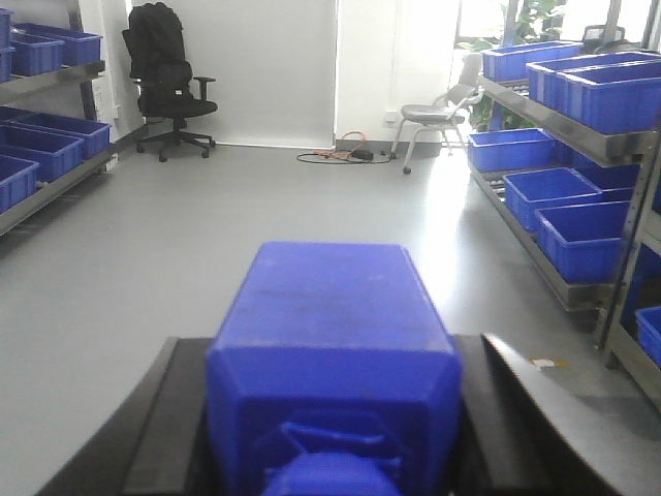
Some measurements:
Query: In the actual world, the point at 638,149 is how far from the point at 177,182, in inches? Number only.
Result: 109.5
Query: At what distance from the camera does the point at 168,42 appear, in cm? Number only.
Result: 402.9
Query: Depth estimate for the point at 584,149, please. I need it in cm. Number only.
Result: 177.8
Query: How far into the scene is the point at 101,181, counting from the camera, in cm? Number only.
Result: 351.5
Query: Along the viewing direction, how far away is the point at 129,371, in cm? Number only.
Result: 167.0
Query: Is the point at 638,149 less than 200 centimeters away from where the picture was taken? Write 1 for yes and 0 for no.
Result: 1
